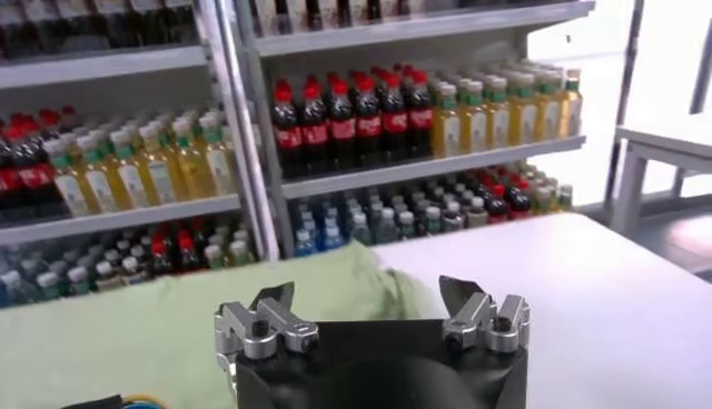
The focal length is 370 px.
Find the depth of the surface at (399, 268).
43.2 cm
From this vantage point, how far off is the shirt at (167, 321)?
38.4 cm
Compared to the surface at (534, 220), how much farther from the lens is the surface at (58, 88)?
58.8 cm
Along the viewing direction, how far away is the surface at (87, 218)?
91.4 cm
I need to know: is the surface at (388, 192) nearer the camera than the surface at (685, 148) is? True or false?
false
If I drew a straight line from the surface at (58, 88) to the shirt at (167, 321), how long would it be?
110.2 cm
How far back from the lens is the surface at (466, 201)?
110.4 cm
